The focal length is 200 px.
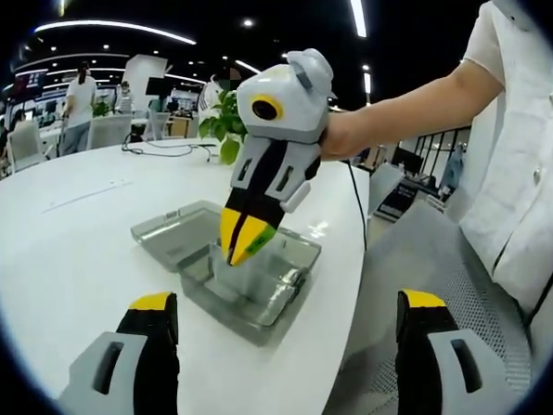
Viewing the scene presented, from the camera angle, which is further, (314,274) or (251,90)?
(314,274)

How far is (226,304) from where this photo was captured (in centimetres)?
15.6

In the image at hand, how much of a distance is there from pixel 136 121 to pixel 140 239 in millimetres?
3301

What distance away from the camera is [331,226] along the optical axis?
17.75 inches

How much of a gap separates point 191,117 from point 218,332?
504.5 cm

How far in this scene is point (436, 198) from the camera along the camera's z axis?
6.802 feet

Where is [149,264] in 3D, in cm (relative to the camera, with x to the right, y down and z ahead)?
(-17.5, 7.7, 22.0)

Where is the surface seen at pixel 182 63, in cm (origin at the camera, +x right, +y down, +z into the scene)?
(-263.9, -393.1, 382.2)

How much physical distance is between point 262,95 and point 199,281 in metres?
0.215

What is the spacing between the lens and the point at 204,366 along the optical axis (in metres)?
0.126

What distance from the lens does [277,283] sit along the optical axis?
252 mm

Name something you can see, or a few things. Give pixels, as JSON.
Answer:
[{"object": "open clear plastic box", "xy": [290, 256]}]

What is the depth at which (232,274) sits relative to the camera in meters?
0.248

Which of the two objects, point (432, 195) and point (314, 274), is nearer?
point (314, 274)

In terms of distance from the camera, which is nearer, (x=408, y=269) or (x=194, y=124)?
(x=408, y=269)

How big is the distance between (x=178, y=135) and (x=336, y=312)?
16.450ft

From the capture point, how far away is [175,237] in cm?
25.4

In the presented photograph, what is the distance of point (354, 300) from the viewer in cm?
24.5
